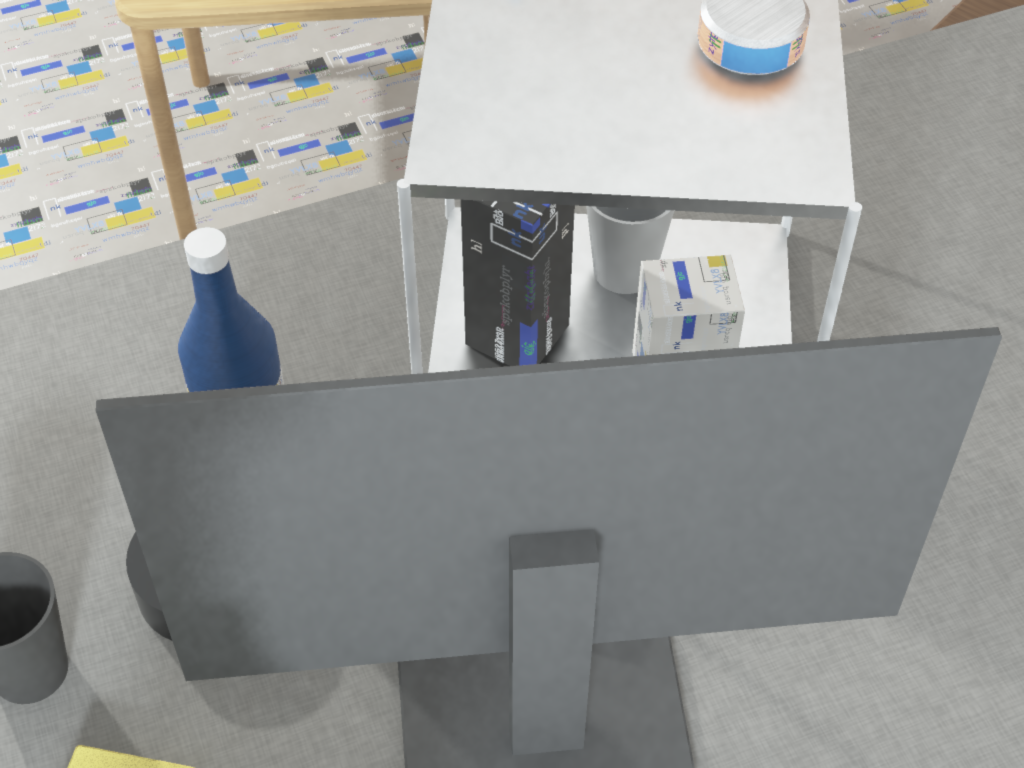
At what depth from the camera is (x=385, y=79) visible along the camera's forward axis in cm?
262.8

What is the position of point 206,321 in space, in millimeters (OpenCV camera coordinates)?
(-230, -47, 1209)

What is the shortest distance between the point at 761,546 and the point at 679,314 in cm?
30.9

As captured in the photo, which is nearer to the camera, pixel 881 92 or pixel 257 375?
pixel 257 375

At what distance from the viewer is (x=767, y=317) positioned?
4.922 ft

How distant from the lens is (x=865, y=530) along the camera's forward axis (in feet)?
3.538

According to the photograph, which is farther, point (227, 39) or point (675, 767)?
point (227, 39)

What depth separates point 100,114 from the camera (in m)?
2.575

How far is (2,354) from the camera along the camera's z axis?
1.489m

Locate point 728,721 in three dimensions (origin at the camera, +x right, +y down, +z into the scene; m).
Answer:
(0.170, 0.264, 1.261)

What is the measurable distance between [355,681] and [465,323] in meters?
0.349

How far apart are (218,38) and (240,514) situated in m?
1.854

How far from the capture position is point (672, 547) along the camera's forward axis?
106.9cm

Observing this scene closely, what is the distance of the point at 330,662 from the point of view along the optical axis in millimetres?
1143

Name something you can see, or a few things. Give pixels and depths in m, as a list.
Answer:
- can (753, 34): 1.233 m

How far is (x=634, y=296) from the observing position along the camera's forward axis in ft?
4.973

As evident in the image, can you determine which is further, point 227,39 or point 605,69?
point 227,39

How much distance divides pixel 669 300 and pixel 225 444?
0.524 m
